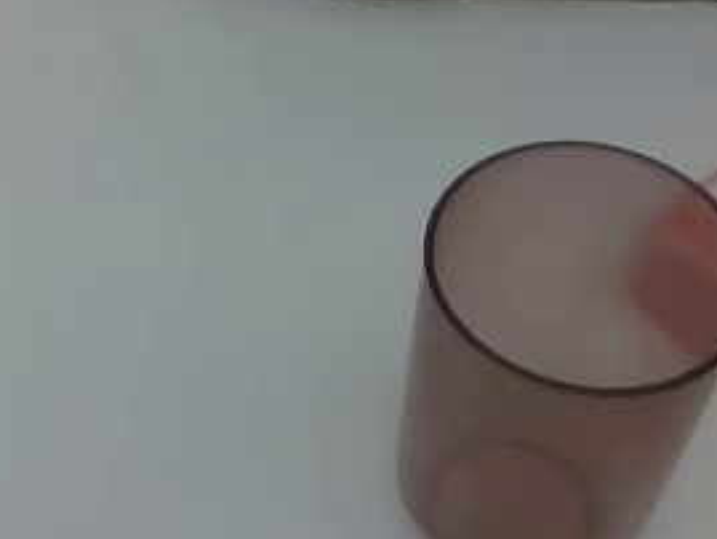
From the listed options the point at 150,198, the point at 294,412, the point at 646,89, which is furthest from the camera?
the point at 646,89

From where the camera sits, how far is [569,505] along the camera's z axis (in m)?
0.355

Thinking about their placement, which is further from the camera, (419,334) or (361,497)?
(361,497)

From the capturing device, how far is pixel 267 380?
16.88 inches

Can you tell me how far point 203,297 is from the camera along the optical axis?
1.462 feet

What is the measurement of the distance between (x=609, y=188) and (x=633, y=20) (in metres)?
0.190

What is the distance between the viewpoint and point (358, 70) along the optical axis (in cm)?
50.9

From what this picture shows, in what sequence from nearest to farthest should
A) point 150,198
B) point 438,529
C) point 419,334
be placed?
1. point 419,334
2. point 438,529
3. point 150,198

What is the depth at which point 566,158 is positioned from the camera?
1.156ft

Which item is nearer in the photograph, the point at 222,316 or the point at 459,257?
the point at 459,257

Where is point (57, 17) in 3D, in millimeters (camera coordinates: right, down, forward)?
(-96, -81, 516)

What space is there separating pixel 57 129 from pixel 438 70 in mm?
120

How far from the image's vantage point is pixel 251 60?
0.510 m

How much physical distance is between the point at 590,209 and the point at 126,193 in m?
0.160

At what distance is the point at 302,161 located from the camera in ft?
1.584

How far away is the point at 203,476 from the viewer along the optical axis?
1.338ft

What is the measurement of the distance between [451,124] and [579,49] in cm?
5.5

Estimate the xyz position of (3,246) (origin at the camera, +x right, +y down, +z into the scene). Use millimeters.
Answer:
(-100, -7, 452)

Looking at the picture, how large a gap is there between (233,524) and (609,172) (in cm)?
12.8

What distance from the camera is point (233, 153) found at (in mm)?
482

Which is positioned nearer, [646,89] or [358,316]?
[358,316]

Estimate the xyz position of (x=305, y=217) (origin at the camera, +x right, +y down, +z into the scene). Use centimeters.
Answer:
(-1.5, -1.5, 46.8)

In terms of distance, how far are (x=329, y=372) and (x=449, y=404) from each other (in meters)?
0.092
